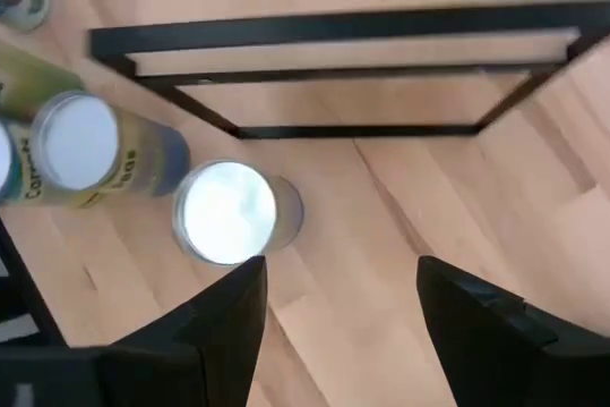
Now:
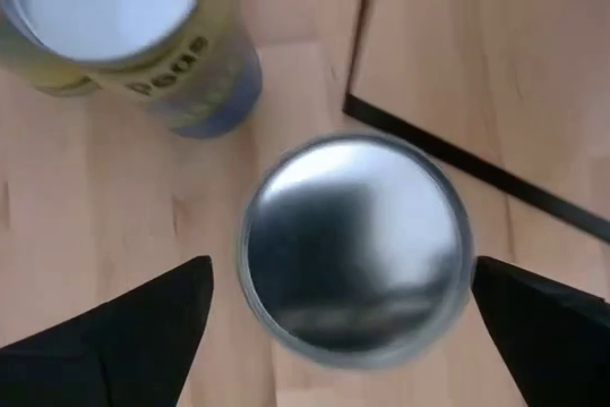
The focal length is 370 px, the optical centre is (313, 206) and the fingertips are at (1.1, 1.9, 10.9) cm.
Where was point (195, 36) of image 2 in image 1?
[127, 152]
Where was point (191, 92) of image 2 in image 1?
[142, 174]
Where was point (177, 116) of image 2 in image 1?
[147, 187]
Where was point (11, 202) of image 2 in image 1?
[92, 276]
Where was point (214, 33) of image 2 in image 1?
[137, 143]
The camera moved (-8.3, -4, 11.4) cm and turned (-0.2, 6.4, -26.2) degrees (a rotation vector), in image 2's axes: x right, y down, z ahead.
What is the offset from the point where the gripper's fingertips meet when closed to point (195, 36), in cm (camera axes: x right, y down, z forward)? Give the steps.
Match in image 1: (127, 152)
Lens distortion: small
With the camera's turn undone = (127, 152) rotated by (0.2, -6.4, 26.2) degrees = (120, 57)
Disparity in x = 120 − 195 = -75 px
Pixels from centre = 120 − 313 = -193 px
Depth = (focal length × move right − pixels from centre × move ahead) / disparity = (370 × (-8.3) − (-193) × 11.4) / (-75) = (-3071 − (-2200.2)) / (-75) = -870.8 / (-75) = 11.6 cm
Right of the camera = (x − centre x) × depth / focal length = (195 − 313) × 11.6 / 370 = -3.7 cm
Down from the camera = (y − centre y) × depth / focal length = (36 − 206) × 11.6 / 370 = -5.3 cm
Offset = (right, down, depth) − fingertips = (-3.7, -5.3, 11.6) − (1.1, 1.9, 10.9) = (-4.8, -7.2, 0.7) cm
Between the fingers? no
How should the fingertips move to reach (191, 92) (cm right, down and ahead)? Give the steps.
Match in image 1: (142, 174)
Lens distortion: small
With the camera's turn undone = (142, 174) rotated by (0.2, -6.4, 26.2) degrees = (125, 85)
Disparity in x = 125 − 191 = -66 px
Pixels from centre = 125 − 313 = -188 px
Depth = (focal length × move right − pixels from centre × move ahead) / disparity = (370 × (-8.3) − (-188) × 11.4) / (-66) = (-3071 − (-2143.2)) / (-66) = -927.8 / (-66) = 14.1 cm
Right of the camera = (x − centre x) × depth / focal length = (191 − 313) × 14.1 / 370 = -4.6 cm
Down from the camera = (y − centre y) × depth / focal length = (92 − 206) × 14.1 / 370 = -4.3 cm
Offset = (right, down, depth) − fingertips = (-4.6, -4.3, 14.1) − (1.1, 1.9, 10.9) = (-5.7, -6.2, 3.2) cm
Between the fingers? no
